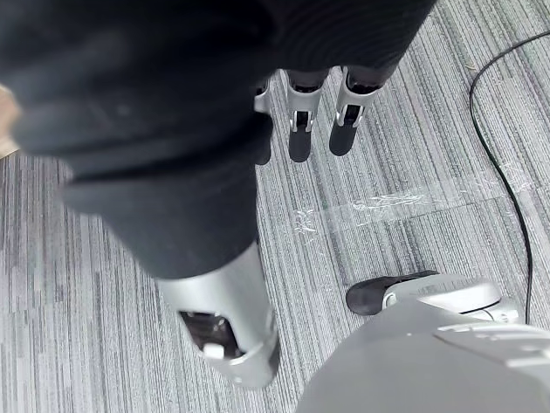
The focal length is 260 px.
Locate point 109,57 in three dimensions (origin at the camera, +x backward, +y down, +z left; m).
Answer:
(-0.035, -0.020, 0.022)

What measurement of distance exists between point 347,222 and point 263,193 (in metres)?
0.218

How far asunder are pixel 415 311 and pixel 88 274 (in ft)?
3.219

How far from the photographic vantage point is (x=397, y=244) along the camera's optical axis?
1.833ft

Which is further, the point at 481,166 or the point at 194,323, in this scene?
the point at 481,166

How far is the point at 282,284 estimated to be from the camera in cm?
62.0

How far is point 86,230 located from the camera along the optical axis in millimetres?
869

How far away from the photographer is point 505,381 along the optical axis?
109 millimetres

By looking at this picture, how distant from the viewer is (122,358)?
73.7 centimetres

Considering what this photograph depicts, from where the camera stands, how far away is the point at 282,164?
0.666m

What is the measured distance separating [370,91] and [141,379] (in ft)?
2.906

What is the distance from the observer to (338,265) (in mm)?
586

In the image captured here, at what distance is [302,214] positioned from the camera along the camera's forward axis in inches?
24.81

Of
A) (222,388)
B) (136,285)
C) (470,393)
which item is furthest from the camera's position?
(136,285)

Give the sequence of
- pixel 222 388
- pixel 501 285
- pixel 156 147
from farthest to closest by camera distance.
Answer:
pixel 222 388, pixel 501 285, pixel 156 147

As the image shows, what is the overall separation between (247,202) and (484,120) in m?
0.680

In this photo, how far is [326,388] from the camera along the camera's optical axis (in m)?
0.102

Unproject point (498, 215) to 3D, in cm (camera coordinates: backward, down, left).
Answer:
(-51.9, 1.7, -43.2)

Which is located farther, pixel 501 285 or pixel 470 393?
pixel 501 285

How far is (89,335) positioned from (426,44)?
1.206 meters

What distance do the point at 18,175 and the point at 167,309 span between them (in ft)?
2.897

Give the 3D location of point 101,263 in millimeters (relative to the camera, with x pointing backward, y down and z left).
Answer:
(-821, 180, 551)

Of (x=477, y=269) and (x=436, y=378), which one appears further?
(x=477, y=269)
